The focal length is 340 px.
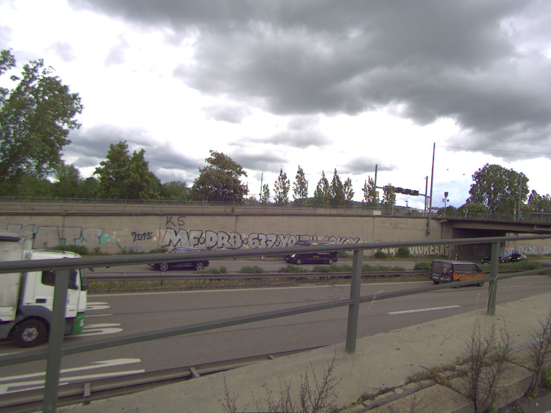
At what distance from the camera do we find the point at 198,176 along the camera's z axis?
4435 cm

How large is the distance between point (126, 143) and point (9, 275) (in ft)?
113

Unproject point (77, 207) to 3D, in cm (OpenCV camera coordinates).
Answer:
(-2038, 11, 3453)

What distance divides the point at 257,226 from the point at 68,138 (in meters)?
23.8

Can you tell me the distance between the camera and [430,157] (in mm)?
56106

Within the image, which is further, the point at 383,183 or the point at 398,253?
the point at 383,183

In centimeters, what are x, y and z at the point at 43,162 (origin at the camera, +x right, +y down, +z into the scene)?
(-2932, -527, 4225)

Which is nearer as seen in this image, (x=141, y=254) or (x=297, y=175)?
(x=141, y=254)

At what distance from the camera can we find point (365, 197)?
65.3 m

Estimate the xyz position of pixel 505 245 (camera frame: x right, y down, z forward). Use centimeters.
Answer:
(4947, 810, 7405)

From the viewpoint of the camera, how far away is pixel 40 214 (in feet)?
90.3

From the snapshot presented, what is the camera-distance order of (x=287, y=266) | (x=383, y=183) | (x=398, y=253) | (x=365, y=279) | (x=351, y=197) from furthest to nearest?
(x=383, y=183), (x=351, y=197), (x=398, y=253), (x=365, y=279), (x=287, y=266)

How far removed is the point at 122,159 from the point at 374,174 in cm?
5288

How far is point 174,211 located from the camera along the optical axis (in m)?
33.2

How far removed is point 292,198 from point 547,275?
33.6m

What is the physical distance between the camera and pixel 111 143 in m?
39.3

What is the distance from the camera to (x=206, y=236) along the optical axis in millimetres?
35061

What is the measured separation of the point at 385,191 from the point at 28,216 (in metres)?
59.8

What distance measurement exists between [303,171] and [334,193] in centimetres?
1407

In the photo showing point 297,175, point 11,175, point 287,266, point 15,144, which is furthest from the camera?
point 297,175

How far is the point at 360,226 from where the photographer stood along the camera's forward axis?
47.7 m

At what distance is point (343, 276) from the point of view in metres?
25.4

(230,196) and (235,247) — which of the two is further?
(230,196)
